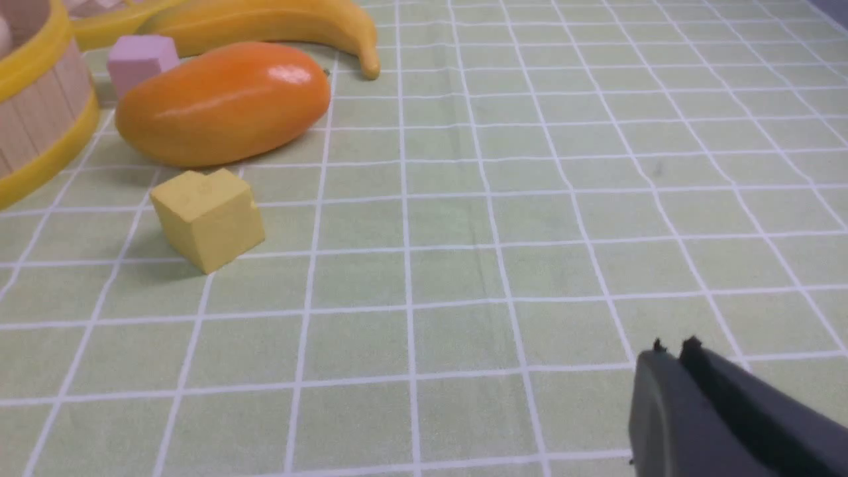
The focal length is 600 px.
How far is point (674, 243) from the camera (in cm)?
31.5
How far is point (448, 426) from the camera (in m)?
0.237
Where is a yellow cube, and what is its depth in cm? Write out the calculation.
Pixel: (207, 211)
Endpoints: (187, 171), (231, 259)
Size in pixels = sqrt((231 - 187)**2 + (259 - 171)**2) = 98 px
Actual size ~ 4.8 cm
Distance = focal length * actual size / size in pixels = 600 * 4.8 / 98 = 29.4 cm
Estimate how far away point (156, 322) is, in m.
0.274
